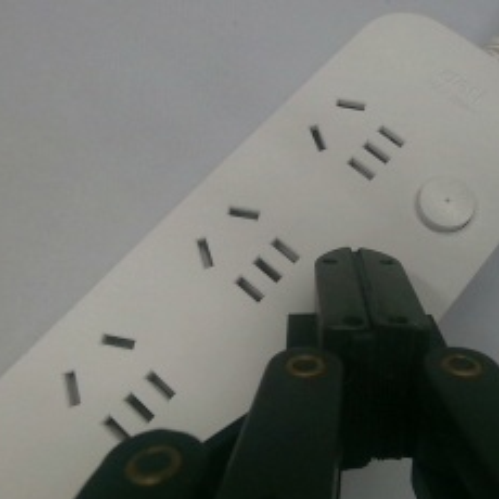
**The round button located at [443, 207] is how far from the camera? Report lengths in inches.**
4.6

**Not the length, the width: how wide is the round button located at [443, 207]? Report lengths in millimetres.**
14

